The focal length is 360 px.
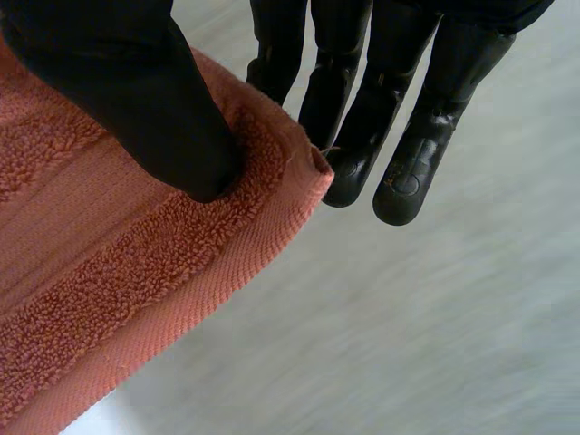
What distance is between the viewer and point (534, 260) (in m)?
0.536

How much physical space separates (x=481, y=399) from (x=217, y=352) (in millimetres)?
412

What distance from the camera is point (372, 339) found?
0.544 metres

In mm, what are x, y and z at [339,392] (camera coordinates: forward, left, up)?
(547, -81, -275)

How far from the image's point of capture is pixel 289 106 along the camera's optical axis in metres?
0.536

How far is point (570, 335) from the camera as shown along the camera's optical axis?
0.537 meters

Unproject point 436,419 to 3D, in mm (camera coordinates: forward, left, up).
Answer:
(544, -230, -315)

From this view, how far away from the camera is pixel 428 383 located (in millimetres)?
543

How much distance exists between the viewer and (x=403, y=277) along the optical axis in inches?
21.29

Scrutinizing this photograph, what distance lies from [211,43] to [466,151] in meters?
0.418

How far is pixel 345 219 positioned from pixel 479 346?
28.3cm

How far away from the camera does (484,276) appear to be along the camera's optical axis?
1.766 ft

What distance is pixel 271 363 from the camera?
0.548 meters

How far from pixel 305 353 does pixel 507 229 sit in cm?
36.0

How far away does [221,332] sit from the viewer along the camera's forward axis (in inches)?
21.60

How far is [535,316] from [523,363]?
75 mm

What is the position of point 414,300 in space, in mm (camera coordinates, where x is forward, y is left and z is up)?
(541, -194, -131)

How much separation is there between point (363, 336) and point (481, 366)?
0.186 meters
